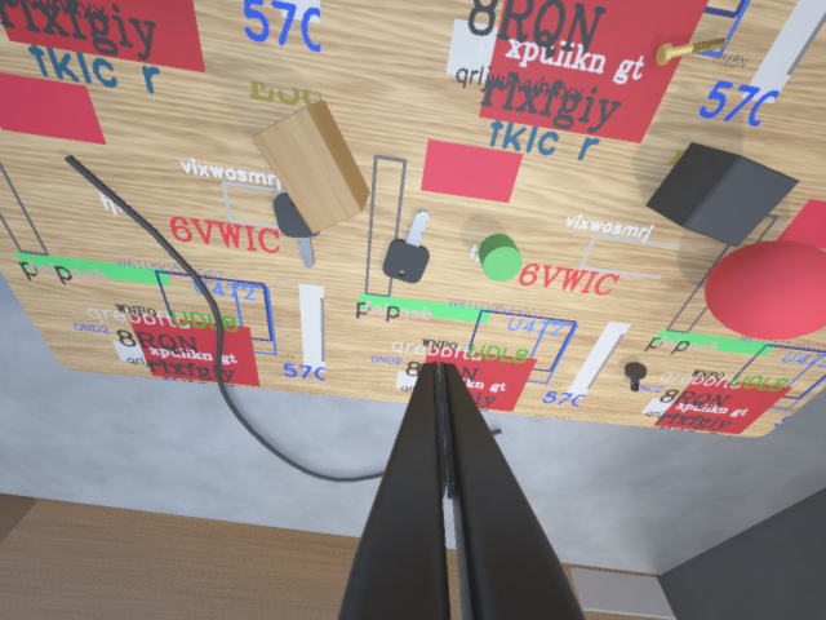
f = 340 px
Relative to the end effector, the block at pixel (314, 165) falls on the left.
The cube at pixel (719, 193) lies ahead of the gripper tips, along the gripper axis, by 0.08 m.
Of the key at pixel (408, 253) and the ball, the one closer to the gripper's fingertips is the key.
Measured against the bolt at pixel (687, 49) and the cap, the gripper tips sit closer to the cap.
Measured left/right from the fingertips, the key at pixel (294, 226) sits 0.08 m to the left.
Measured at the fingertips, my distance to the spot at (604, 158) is 0.15 m.
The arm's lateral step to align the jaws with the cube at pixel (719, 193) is 0.13 m to the right.
